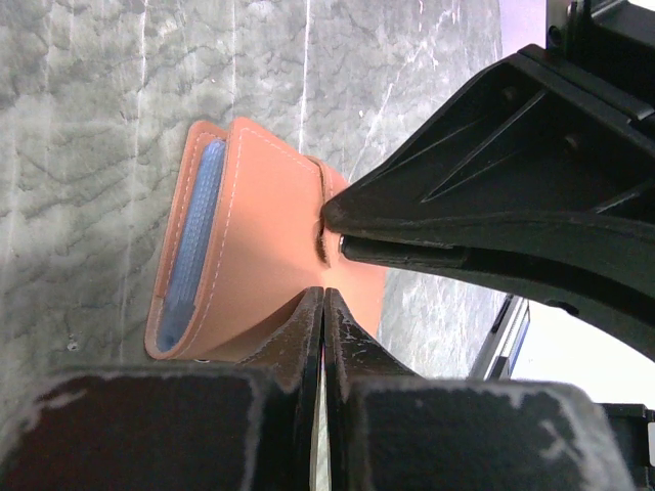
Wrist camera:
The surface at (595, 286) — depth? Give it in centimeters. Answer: Roughly 10.7 cm.
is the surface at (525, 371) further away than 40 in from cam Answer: No.
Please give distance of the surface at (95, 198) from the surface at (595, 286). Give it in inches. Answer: Roughly 5.4 in.
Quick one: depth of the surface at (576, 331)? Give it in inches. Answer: Roughly 24.3 in.
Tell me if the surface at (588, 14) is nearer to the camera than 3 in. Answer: No.
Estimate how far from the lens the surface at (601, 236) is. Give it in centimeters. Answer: Roughly 8.8 cm.
